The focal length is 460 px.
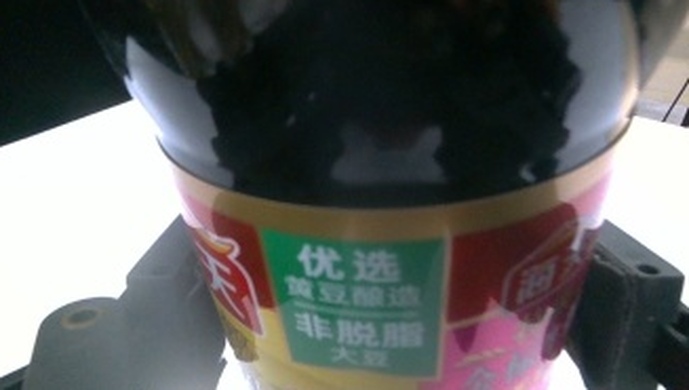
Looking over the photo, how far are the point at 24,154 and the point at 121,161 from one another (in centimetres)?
9.3

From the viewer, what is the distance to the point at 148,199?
285 mm

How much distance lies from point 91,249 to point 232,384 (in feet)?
0.421

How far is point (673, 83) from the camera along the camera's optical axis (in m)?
1.148

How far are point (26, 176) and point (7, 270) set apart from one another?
114mm

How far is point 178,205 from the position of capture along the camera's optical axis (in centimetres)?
27.6

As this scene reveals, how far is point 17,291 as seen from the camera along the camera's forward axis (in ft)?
0.740

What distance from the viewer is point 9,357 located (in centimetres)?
19.3

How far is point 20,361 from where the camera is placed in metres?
0.190

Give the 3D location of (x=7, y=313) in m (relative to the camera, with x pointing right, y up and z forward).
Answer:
(-0.160, -0.056, 0.214)

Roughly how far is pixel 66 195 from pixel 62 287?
97mm

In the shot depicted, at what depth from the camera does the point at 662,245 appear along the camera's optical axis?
21.1 centimetres

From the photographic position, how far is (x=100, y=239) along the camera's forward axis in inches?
10.05

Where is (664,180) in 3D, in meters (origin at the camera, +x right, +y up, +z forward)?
(0.174, 0.008, 0.250)
